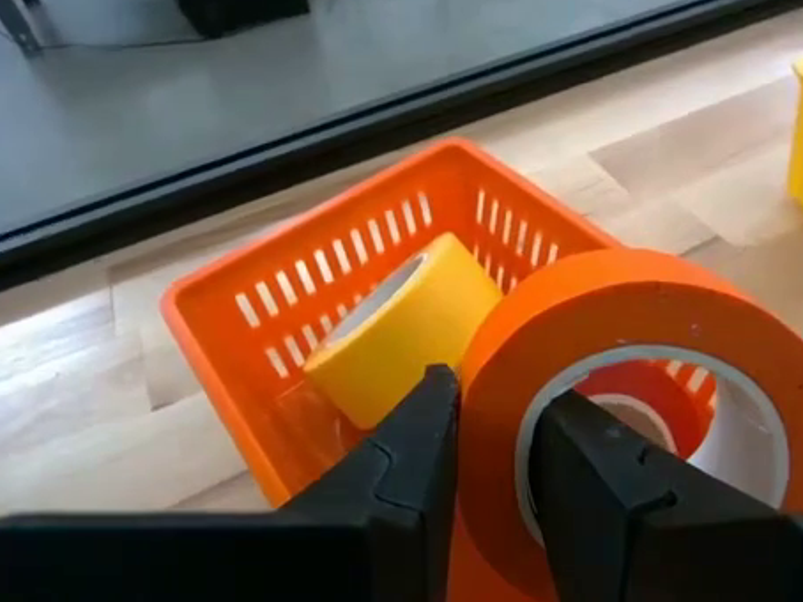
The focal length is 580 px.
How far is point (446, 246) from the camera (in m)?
0.17
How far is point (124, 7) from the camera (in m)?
2.53
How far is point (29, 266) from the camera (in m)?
0.26
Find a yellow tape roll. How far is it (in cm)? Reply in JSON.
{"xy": [407, 330], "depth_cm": 15.5}
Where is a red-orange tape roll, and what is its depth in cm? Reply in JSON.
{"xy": [623, 305], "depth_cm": 8.4}
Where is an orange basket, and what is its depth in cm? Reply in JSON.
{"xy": [262, 303], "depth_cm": 18.6}
